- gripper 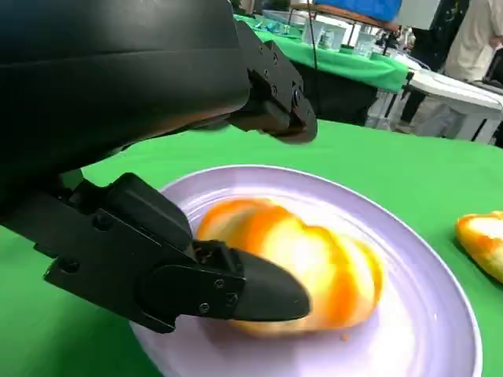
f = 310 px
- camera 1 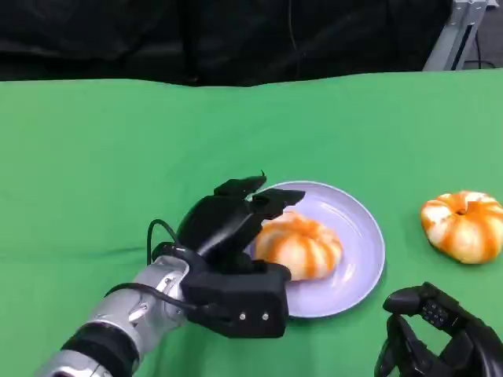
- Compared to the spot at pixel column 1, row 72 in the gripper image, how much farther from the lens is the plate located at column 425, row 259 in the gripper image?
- 15.7 cm
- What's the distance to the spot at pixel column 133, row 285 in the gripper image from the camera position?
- 8.6 cm
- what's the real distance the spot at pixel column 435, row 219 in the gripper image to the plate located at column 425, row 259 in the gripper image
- 12.1 cm
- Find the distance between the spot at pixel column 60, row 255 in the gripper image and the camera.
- 7.7 cm
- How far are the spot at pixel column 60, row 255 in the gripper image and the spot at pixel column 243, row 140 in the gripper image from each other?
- 32.5 cm
